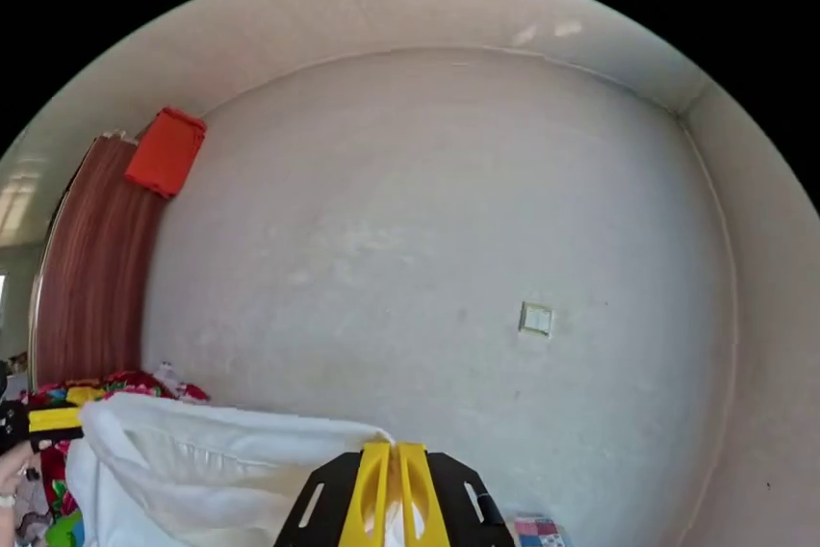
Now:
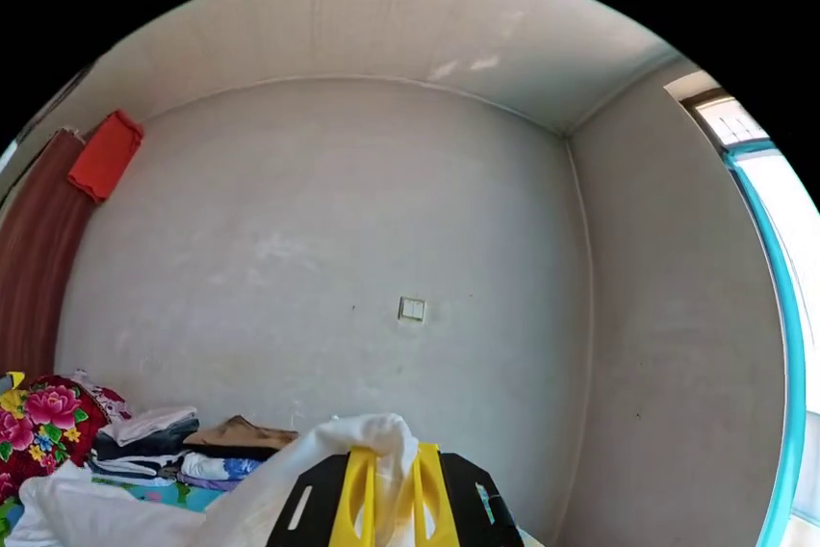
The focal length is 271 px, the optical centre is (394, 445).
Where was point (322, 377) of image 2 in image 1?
[423, 396]
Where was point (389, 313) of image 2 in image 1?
[507, 322]
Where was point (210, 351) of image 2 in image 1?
[296, 357]
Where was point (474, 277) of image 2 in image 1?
[609, 281]
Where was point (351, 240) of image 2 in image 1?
[458, 229]
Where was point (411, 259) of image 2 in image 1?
[533, 254]
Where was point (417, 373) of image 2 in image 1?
[536, 398]
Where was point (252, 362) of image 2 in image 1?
[343, 373]
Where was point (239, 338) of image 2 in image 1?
[328, 344]
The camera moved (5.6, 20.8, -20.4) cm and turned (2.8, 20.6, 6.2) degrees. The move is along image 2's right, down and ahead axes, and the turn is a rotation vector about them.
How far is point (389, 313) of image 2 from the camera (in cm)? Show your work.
In image 1: (507, 322)
Lens distortion: too large to triangulate
Depth ≈ 138.8 cm
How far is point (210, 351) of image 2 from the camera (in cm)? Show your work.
In image 1: (296, 357)
Lens distortion: too large to triangulate
Depth ≈ 123.8 cm
